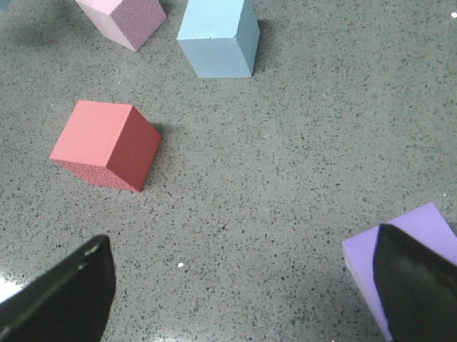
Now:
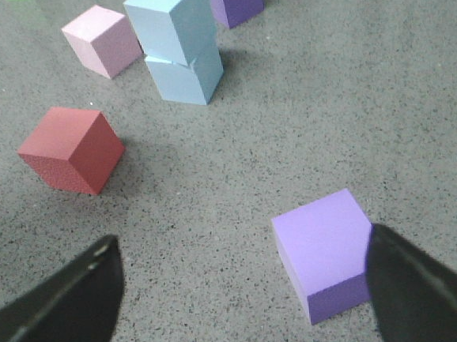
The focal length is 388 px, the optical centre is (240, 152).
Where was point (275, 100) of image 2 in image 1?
[326, 70]
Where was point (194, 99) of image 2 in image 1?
[232, 74]
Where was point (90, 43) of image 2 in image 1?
[109, 16]
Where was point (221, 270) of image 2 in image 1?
[282, 278]
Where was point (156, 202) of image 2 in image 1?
[202, 199]
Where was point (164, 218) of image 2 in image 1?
[214, 218]
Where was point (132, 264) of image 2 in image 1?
[186, 271]
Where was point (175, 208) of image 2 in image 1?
[224, 206]
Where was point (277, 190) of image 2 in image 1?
[337, 184]
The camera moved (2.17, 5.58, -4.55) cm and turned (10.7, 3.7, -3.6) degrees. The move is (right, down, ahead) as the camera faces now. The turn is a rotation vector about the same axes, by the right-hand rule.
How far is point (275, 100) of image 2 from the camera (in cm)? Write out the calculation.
Match in image 1: (326, 70)
Lens distortion: small
Corrected for the turn = (326, 70) rotated by (-10.7, -3.7, 3.6) degrees = (301, 149)
Shift in y = 149 - 100 = 49 px
Pixels from centre = 149 - 152 = -3 px
Depth = (focal length * move down - pixels from centre * move ahead) / shift = (388 * 5.58 - (-3) * (-4.55)) / 49 = (2165.04 - 13.65) / 49 = 2151.39 / 49 = 43.9 cm
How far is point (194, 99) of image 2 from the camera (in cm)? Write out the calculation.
Match in image 1: (232, 74)
Lens distortion: small
Corrected for the turn = (232, 74) rotated by (-10.7, -3.7, 3.6) degrees = (210, 146)
Shift in y = 146 - 99 = 47 px
Pixels from centre = 146 - 152 = -6 px
Depth = (focal length * move down - pixels from centre * move ahead) / shift = (388 * 5.58 - (-6) * (-4.55)) / 47 = (2165.04 - 27.3) / 47 = 2137.74 / 47 = 45.5 cm
